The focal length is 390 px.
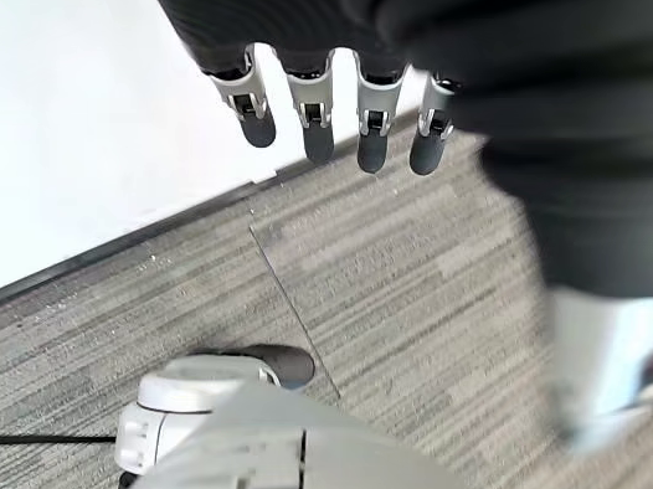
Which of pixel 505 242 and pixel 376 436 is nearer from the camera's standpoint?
pixel 376 436

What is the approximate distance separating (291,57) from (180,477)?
0.118m

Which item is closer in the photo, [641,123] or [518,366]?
[641,123]

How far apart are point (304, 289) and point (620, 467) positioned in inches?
25.83

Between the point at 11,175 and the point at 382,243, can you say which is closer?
the point at 11,175

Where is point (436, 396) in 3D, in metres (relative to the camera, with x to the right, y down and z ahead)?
(0.178, 0.247, 0.615)

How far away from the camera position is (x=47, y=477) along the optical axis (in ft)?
1.651

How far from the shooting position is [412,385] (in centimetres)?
61.0

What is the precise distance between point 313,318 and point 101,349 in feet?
0.953

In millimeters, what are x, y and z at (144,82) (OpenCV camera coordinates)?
(-178, -159, 400)

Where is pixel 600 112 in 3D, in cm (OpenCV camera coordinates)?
(5.3, -2.6, 7.4)

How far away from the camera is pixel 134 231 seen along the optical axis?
55.7 cm

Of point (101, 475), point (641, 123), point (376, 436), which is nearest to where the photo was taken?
point (641, 123)

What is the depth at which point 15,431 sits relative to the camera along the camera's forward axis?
0.505m

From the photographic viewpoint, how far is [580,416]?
0.120m

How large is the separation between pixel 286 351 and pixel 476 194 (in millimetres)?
434

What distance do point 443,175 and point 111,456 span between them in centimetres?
66.1

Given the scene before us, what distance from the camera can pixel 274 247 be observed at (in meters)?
0.605

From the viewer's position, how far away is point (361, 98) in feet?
0.514

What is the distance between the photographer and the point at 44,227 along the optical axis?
475 millimetres

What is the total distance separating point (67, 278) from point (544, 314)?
1.966 ft

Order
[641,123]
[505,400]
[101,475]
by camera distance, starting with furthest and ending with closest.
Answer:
1. [505,400]
2. [101,475]
3. [641,123]

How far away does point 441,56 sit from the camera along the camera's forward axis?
2.58 inches
